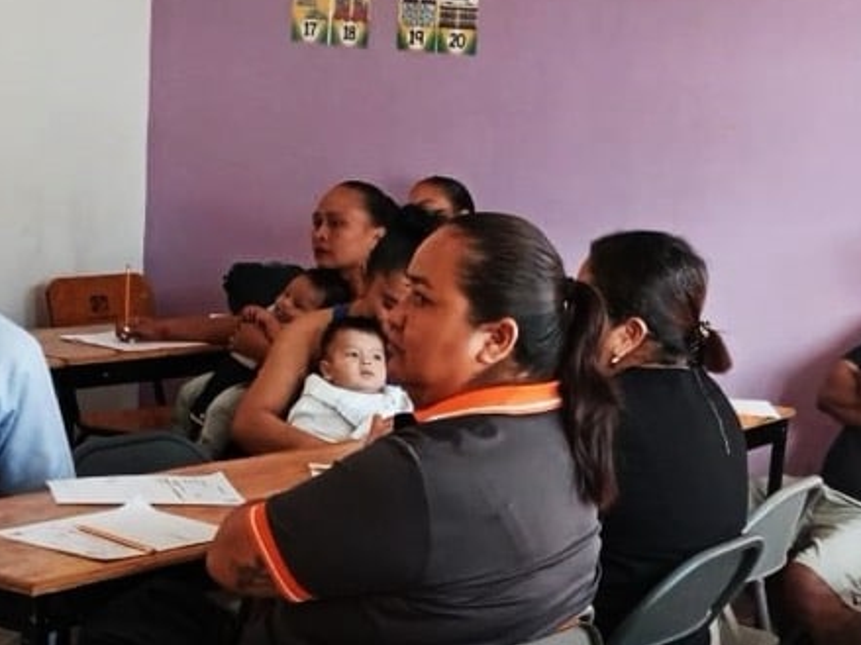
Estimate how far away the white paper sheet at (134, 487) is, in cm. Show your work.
Edge pixels: (49, 489), (236, 489)
Physical size ~ 29.8 cm
Size in the image = 236 - 49 = 187 px
Focal length ~ 1910 px
Distance from the camera = focal length * physical size / size in the image = 1910 * 29.8 / 187 = 304.4 cm
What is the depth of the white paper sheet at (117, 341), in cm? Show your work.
Edge pixels: (60, 335), (190, 342)
Physical size ~ 32.6 cm
Size in the image = sqrt((190 - 60)**2 + (342 - 335)**2) = 130 px
Distance from the camera = focal length * physical size / size in the image = 1910 * 32.6 / 130 = 479.0 cm
